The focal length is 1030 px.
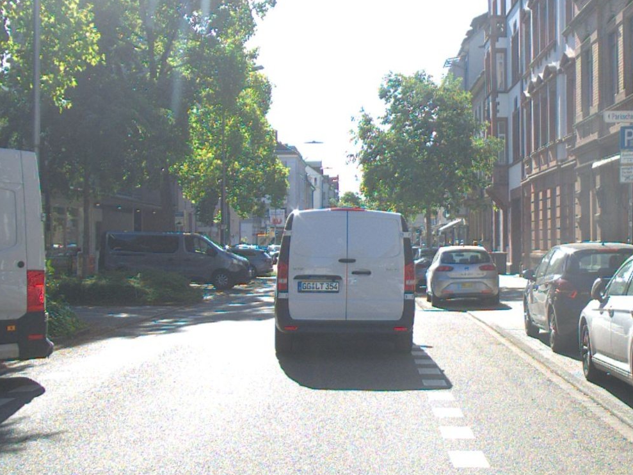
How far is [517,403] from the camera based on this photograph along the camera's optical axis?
960 centimetres

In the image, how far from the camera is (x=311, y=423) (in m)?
8.69

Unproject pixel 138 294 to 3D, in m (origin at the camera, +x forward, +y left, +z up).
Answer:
(27.72, 4.60, -1.41)

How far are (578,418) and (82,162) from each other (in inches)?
925

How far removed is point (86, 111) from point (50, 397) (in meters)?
17.9

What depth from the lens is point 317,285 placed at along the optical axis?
1315 cm

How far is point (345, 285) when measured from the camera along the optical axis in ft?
43.2

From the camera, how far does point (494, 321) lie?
19543 mm

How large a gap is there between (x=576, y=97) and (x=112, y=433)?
93.9ft

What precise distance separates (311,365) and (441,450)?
5054 mm

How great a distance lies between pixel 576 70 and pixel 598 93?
3.45 meters

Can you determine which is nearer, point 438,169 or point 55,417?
point 55,417

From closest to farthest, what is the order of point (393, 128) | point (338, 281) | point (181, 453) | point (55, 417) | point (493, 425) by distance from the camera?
point (181, 453) < point (493, 425) < point (55, 417) < point (338, 281) < point (393, 128)

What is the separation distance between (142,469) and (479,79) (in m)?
55.4

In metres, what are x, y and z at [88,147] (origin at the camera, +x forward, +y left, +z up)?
(28.12, 5.96, 2.27)

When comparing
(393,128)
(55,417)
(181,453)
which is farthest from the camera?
(393,128)

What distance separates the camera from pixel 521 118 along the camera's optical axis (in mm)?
46296

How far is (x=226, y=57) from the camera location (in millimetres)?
41408

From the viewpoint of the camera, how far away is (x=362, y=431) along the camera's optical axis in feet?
27.3

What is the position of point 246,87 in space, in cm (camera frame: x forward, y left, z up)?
(4510, 300, 615)

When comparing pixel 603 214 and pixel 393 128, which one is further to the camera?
pixel 393 128

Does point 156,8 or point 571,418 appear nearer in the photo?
point 571,418

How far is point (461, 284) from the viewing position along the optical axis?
2528 centimetres
